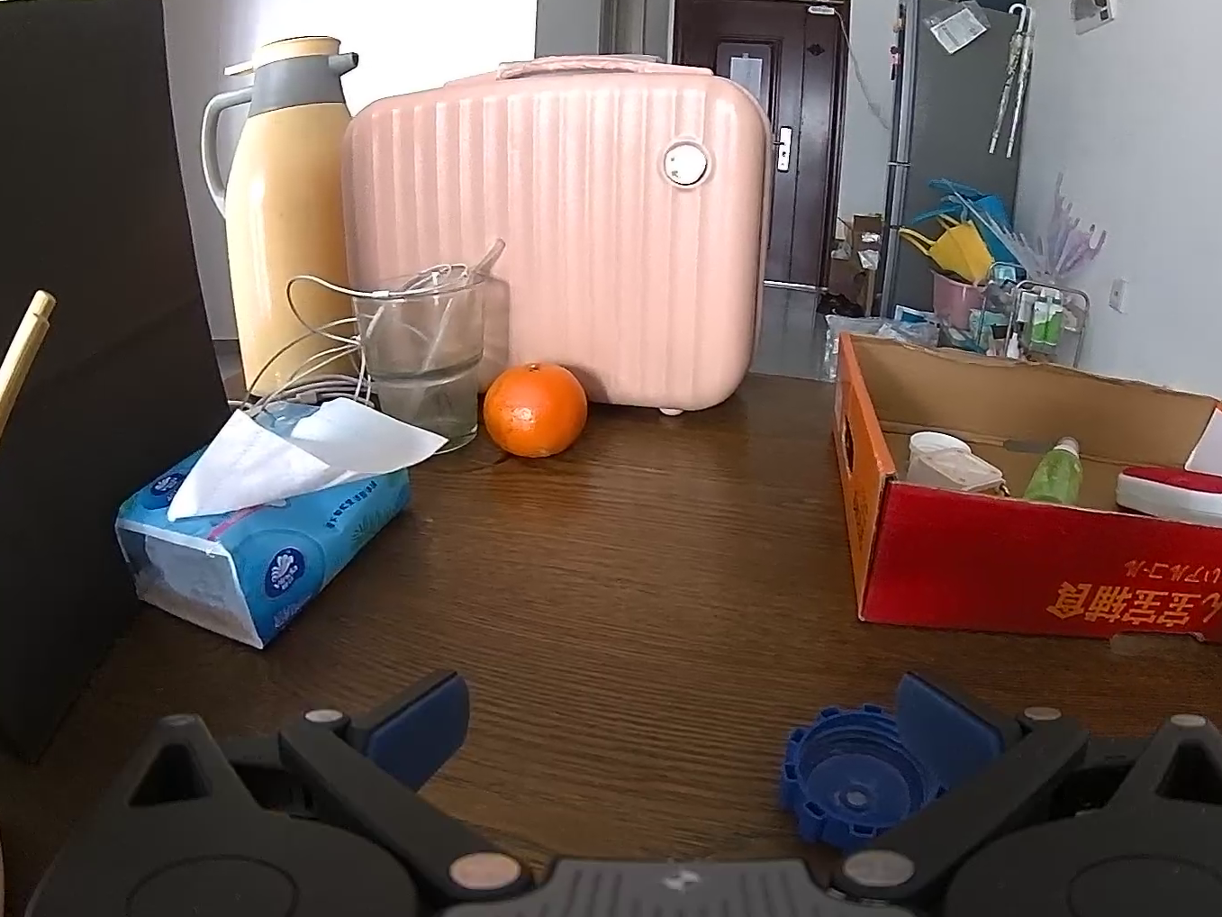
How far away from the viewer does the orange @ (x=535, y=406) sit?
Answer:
Estimated at 15.3in.
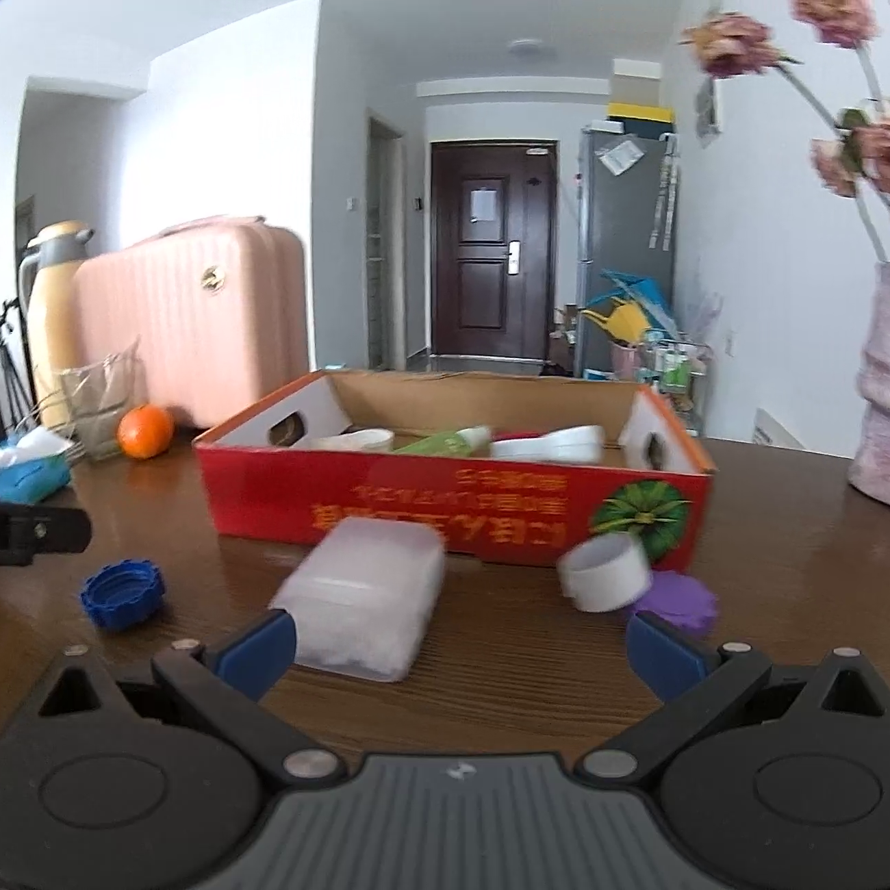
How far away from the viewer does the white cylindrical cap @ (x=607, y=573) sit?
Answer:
Estimated at 9.8in.
